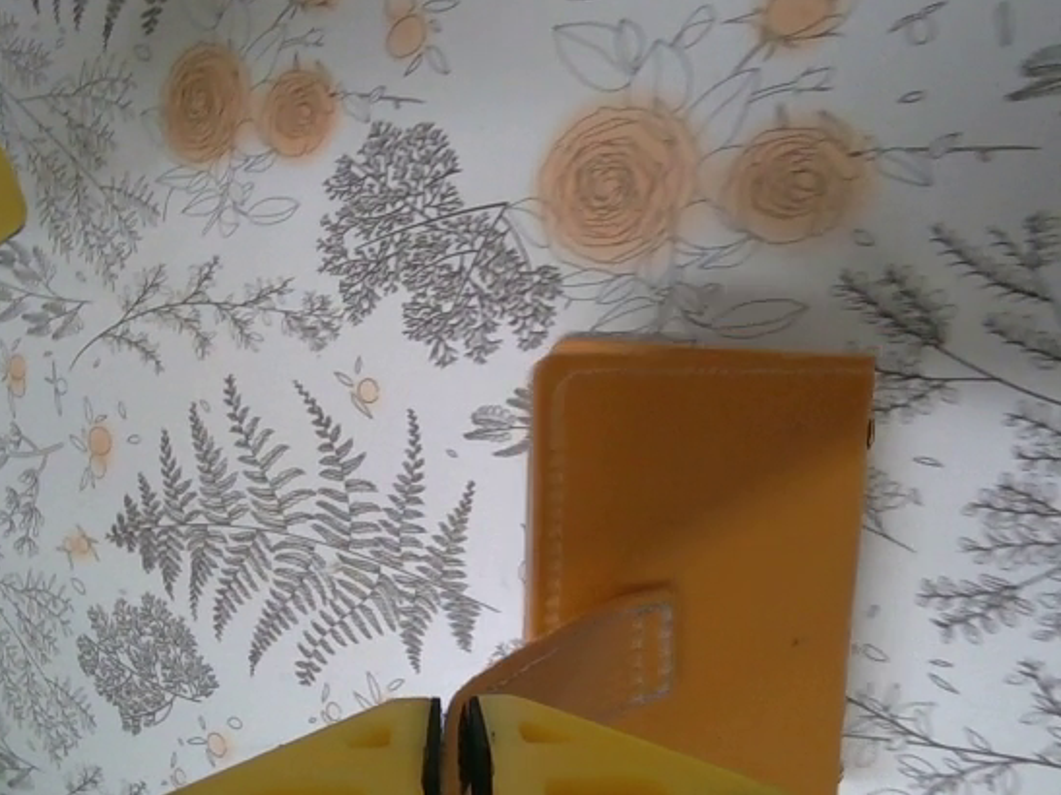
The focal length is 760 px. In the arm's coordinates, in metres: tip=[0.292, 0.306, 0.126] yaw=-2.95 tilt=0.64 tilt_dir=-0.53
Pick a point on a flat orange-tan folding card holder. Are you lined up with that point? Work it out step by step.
Flat orange-tan folding card holder: pixel (712, 540)
Where the gripper would land if lowered straight down: (512, 686)
Error right in the image ~ 0.018 m
Error up in the image ~ 0.014 m
Image right, in the arm's axes = (cos(yaw), sin(yaw)) = (cos(-2.95), sin(-2.95)) = (-0.982, -0.190)
Image up, in the arm's axes = (-sin(yaw), cos(yaw)) = (0.190, -0.982)
Move = error right * image right + error up * image up = 0.018 * (-0.982, -0.190) + 0.014 * (0.190, -0.982) = (-0.015, -0.017) m
Target = tip + move = (0.292, 0.306) + (-0.015, -0.017) = (0.277, 0.289) m
Distance to move = sqrt((-0.015)**2 + (-0.017)**2) = 0.023 m
Lined up (within 0.02 m)? 0.023 >= 0.02, so no
